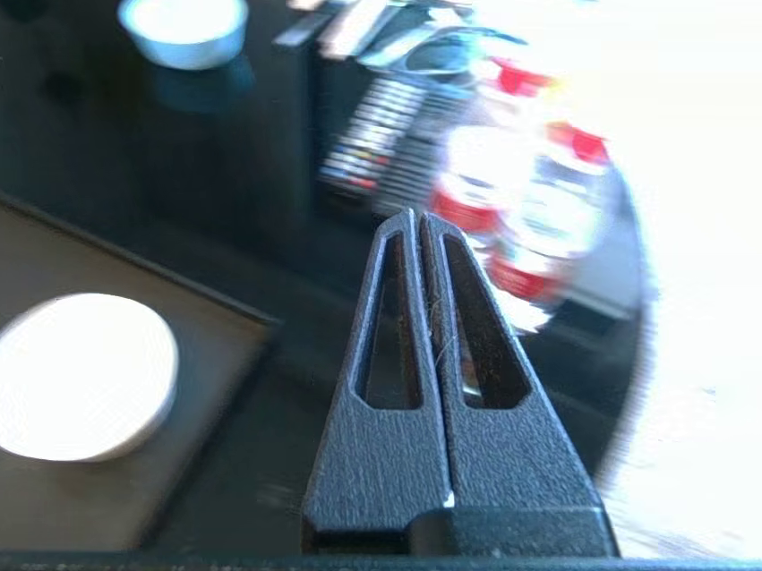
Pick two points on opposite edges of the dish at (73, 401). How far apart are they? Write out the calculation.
Actual span ≈ 12.4 cm
Endpoints: (72, 461), (77, 293)
Span in the image = √((77 − 72)² + (461 − 293)²) = 168 px
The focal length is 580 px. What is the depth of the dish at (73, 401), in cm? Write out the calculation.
Distance from the camera = focal length × actual span / span in the image = 580 × 12.4 / 168 = 42.8 cm
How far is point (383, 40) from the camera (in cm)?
72.5
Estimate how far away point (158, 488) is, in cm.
40.4
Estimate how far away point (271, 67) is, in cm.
68.6
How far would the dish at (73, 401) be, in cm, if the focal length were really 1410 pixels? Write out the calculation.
Distance from the camera = focal length × actual span / span in the image = 1410 × 12.4 / 168 = 104.1 cm
